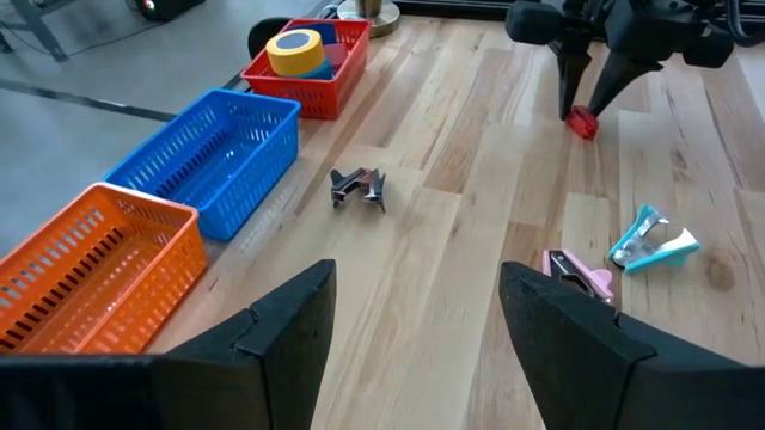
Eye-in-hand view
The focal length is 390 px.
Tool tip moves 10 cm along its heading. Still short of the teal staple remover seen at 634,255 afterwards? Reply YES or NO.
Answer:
YES
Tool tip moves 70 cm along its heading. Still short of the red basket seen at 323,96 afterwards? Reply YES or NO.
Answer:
NO
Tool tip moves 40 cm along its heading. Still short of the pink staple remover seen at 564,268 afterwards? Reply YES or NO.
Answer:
NO
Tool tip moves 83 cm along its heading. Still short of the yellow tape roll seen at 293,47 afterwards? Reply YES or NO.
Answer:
NO
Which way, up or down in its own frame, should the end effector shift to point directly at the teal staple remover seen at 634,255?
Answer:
down
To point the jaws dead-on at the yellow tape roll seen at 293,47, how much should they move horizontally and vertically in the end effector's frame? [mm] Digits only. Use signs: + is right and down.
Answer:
[-110, -88]
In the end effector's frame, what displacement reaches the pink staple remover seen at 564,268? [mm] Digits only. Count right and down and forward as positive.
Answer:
[120, 74, 156]
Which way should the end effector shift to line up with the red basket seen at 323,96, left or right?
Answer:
left
